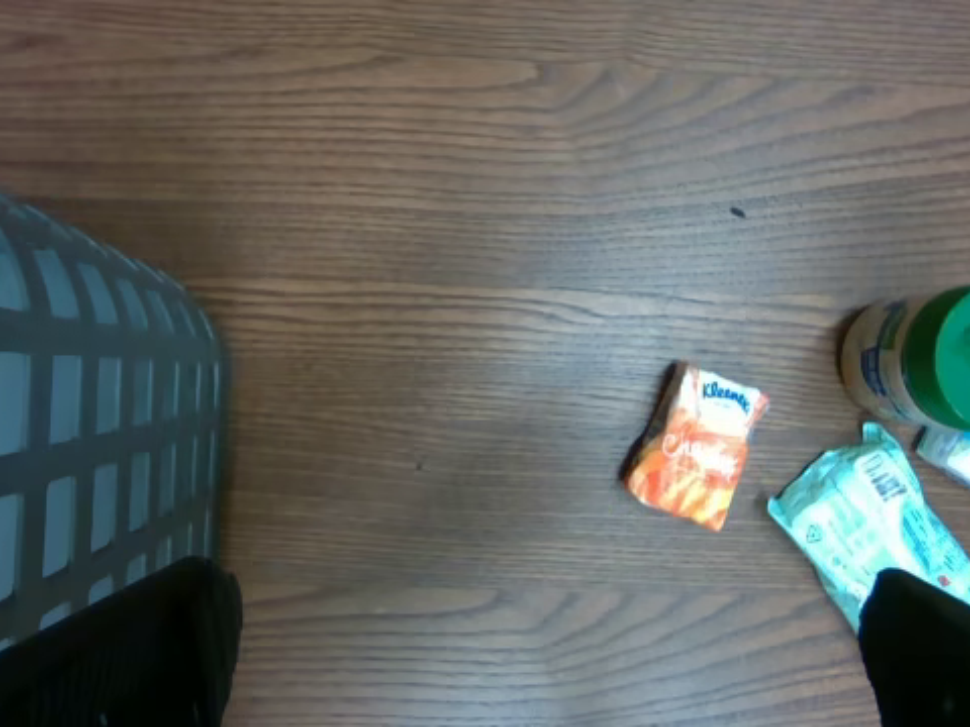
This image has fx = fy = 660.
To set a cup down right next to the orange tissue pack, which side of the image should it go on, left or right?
right
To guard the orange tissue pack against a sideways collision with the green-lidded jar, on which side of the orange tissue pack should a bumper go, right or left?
right
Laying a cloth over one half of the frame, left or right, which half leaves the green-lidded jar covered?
right
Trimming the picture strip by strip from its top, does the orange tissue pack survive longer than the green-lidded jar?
yes
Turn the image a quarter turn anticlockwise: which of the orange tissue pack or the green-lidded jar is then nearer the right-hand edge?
the orange tissue pack
